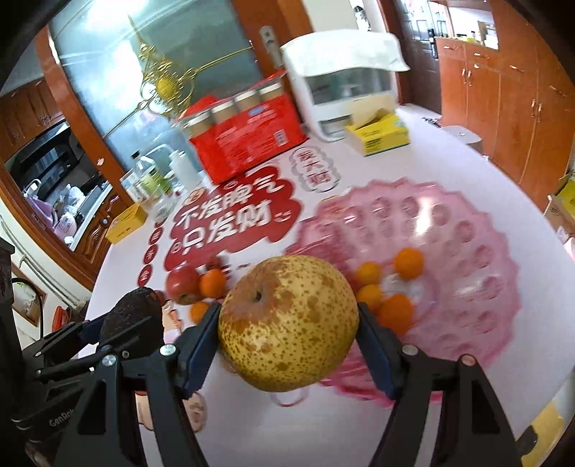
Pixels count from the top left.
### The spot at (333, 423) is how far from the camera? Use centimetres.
17.4 cm.

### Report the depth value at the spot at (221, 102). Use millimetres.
441 mm.

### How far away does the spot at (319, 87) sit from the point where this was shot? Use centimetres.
40.8 cm.

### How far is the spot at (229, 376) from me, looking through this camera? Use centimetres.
24.2 cm.

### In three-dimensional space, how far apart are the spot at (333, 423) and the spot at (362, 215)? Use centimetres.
26.1 cm.

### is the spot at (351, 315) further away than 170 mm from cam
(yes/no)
No.

